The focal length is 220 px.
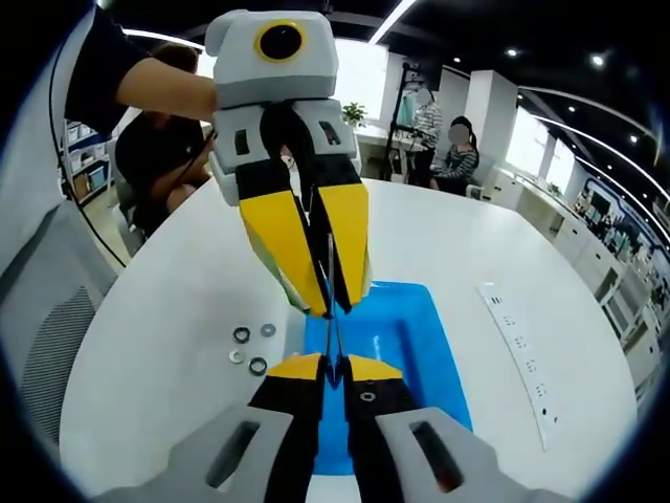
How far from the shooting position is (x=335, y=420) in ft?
0.477

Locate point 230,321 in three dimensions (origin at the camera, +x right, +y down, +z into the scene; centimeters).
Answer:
(-11.3, 7.0, 21.1)

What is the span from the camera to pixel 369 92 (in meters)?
3.210

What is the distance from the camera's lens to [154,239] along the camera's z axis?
0.978 feet

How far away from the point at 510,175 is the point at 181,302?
3.359 meters

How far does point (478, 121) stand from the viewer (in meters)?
2.638

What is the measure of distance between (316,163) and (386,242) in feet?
0.966

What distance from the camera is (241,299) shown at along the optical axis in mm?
238

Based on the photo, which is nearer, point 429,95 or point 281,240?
point 281,240

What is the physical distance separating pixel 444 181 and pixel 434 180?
0.087 metres

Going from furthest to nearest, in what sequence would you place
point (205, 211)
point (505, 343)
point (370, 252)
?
point (205, 211) → point (370, 252) → point (505, 343)

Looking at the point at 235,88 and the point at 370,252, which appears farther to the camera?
the point at 370,252

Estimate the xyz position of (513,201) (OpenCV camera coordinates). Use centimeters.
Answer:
(222.5, -67.8, 205.4)

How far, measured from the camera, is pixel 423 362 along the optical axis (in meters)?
0.183

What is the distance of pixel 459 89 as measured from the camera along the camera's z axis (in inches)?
111.81

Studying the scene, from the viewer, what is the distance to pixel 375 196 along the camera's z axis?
1.748 ft

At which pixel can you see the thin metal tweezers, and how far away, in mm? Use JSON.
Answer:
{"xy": [332, 272], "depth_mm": 74}

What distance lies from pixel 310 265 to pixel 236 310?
0.194m
